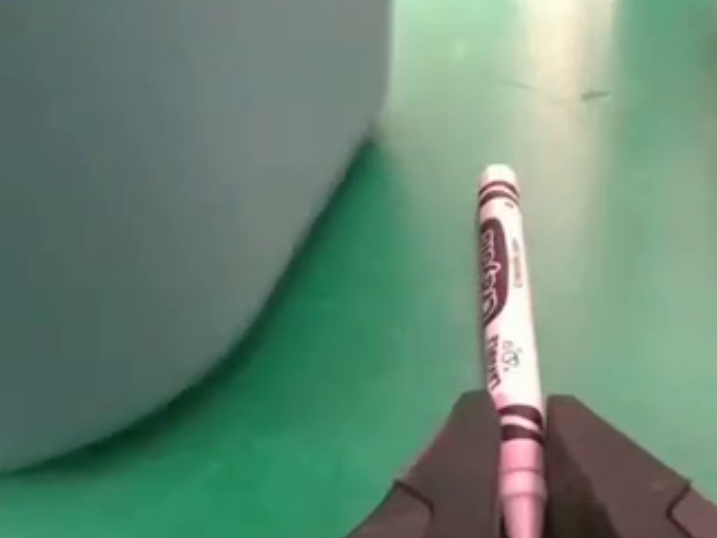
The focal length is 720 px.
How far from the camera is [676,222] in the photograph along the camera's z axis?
5.63 inches

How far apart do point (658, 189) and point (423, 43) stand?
0.323 feet

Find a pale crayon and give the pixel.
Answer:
(505, 397)

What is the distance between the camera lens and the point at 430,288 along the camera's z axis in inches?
5.37

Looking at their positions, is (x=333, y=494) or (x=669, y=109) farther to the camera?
(x=669, y=109)

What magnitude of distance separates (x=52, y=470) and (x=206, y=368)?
0.03 meters

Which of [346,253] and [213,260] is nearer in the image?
[213,260]

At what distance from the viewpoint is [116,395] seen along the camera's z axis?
0.11m

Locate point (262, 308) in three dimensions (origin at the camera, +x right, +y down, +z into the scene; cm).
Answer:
(-1.7, 0.7, 13.6)

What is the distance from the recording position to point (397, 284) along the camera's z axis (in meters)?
0.14

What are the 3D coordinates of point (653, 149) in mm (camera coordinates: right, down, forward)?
(70, -29, 164)

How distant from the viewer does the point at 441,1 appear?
0.810 feet

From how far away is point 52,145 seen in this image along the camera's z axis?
0.267 ft

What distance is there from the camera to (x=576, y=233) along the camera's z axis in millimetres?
144

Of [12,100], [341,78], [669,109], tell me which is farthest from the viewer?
[669,109]

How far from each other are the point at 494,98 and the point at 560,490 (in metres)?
0.13

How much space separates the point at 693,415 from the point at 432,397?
1.65 inches

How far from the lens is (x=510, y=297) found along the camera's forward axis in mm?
126
